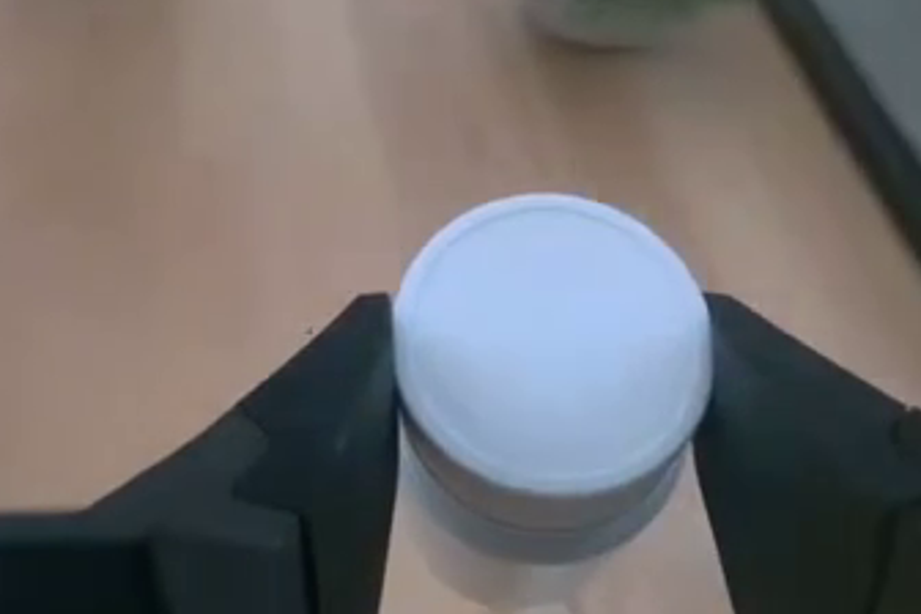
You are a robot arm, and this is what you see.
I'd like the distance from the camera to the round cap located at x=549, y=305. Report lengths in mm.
Approximately 98 millimeters.
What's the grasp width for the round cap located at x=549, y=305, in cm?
Roughly 3.4 centimeters.
